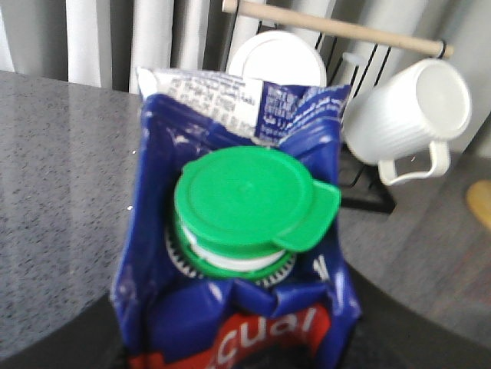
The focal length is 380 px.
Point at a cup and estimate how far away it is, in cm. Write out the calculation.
Pixel: (413, 113)
Edges: (388, 81), (441, 175)
Apparent size = sqrt((441 - 388)^2 + (175 - 81)^2) = 108 px
Physical size ≈ 10.1 cm
Distance = focal length * physical size / apparent size = 380 * 10.1 / 108 = 35.5 cm
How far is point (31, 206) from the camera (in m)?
0.327
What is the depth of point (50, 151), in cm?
39.4
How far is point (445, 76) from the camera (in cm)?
36.1
